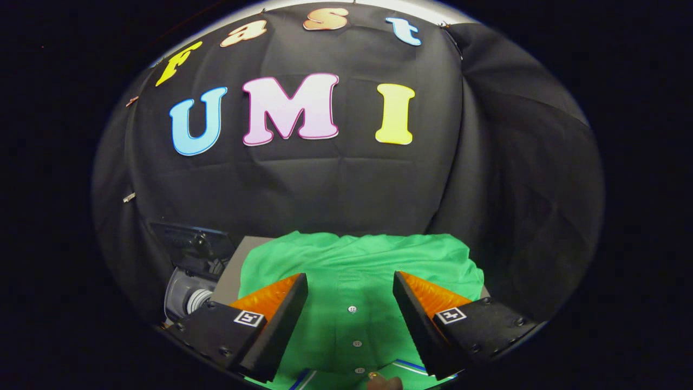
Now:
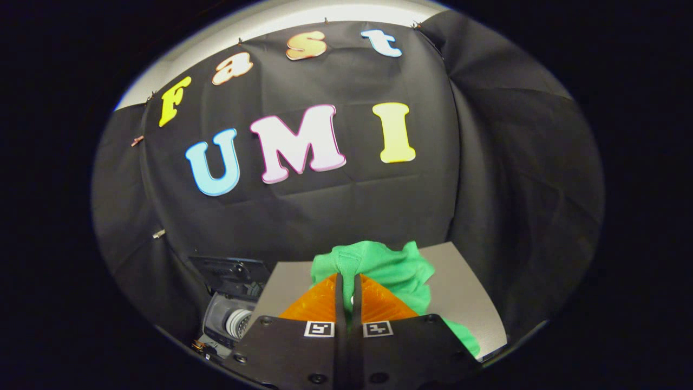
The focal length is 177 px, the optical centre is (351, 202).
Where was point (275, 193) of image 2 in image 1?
[254, 157]
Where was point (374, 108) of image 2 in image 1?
[380, 86]
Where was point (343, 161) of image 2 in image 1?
[335, 133]
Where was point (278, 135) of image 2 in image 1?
[271, 96]
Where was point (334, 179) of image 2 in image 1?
[322, 150]
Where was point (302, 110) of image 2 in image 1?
[303, 75]
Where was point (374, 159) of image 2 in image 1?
[369, 136]
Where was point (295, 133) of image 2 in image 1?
[290, 96]
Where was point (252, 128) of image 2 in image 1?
[245, 87]
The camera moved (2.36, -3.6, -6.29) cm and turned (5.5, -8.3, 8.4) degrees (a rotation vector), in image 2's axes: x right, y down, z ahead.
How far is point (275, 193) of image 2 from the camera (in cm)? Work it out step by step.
Match in image 1: (254, 157)
Lens distortion: too large to triangulate
Depth: about 70.4 cm
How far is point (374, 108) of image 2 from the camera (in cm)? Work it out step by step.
Match in image 1: (380, 86)
Lens distortion: too large to triangulate
Depth: about 63.5 cm
